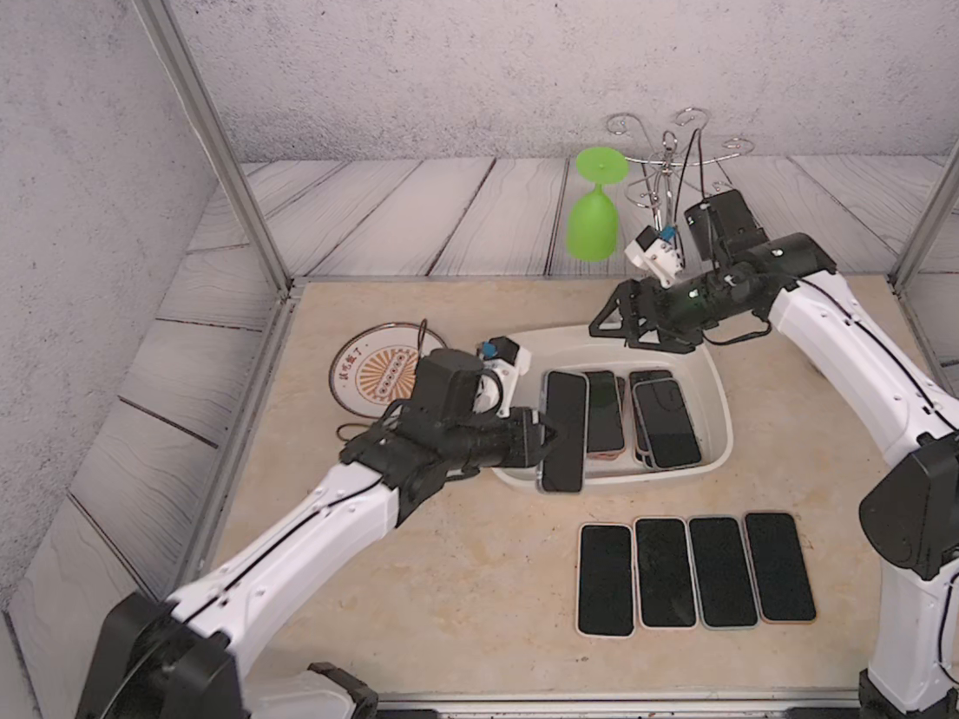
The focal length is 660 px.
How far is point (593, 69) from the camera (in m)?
0.968
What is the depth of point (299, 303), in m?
1.221
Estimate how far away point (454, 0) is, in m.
0.894
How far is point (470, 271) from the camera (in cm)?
126.7
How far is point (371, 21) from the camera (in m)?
0.910
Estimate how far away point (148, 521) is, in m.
0.875
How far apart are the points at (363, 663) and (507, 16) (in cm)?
87.2
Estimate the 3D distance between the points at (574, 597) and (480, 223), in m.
0.654
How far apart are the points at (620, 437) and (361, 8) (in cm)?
70.7
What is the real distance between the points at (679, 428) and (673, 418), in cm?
2.0
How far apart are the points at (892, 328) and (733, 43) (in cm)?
57.8
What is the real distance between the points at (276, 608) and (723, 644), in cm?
57.9
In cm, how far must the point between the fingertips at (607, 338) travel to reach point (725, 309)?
16.5
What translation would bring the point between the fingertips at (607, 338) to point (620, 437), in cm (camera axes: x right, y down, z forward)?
3.1, 15.1, 16.3
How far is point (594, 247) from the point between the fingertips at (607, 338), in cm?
22.8
